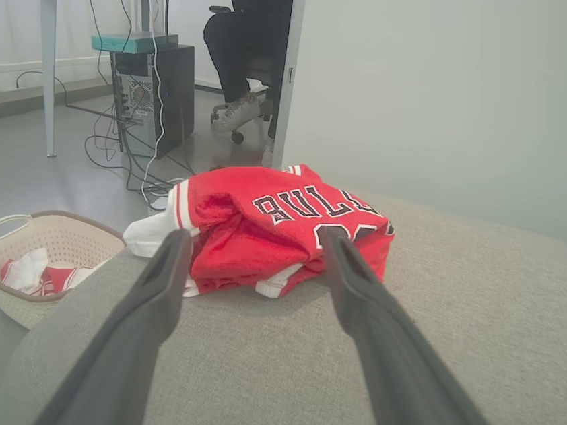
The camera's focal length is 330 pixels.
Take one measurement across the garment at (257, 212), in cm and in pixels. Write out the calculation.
Physical span ≈ 12.8 cm
Endpoints: (256, 168), (260, 293)
Span in pixels = √((260 − 256)² + (293 − 168)²) = 125 px
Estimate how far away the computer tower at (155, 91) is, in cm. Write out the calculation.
Physical span ≈ 48.0 cm
Endpoints: (152, 52), (162, 156)
Span in pixels = √((162 − 152)² + (156 − 52)²) = 104 px
Depth = focal length × physical span / span in pixels = 330 × 48.0 / 104 = 152.3 cm
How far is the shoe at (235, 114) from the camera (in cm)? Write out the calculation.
Physical span ≈ 29.9 cm
Endpoints: (213, 128), (259, 101)
Span in pixels = √((259 − 213)² + (128 − 101)²) = 53 px
Depth = focal length × physical span / span in pixels = 330 × 29.9 / 53 = 186.2 cm
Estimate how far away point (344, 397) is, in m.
0.245
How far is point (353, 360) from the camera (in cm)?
26.9
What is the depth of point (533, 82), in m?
0.650
